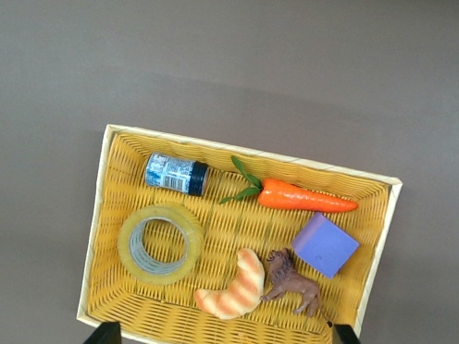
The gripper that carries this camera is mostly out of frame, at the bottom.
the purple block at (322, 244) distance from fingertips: 32.3 centimetres
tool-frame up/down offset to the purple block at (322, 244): down by 3.2 centimetres
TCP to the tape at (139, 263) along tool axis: 33.3 centimetres
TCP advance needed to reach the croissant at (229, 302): 33.9 centimetres
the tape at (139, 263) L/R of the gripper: left
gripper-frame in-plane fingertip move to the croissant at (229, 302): left by 2.1 centimetres, then down by 12.5 centimetres
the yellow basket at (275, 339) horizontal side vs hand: right
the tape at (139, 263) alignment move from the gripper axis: left by 14.7 centimetres, then down by 6.5 centimetres
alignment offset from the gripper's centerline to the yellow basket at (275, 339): right by 4.6 centimetres, then down by 18.5 centimetres
